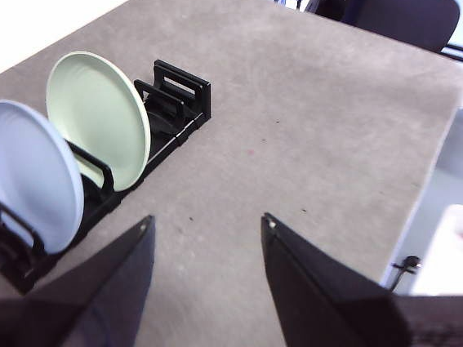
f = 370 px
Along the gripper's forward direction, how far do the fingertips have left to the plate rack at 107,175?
0.373 m
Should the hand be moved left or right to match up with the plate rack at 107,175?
Left
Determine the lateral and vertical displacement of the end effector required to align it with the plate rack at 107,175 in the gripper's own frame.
0.143 m left, 0.143 m down
